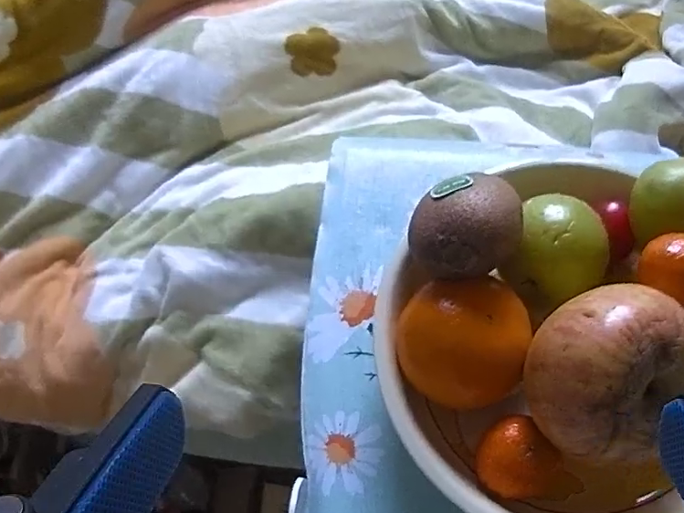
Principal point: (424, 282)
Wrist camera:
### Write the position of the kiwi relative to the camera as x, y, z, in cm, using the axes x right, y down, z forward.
(1.6, -0.2, 22.1)

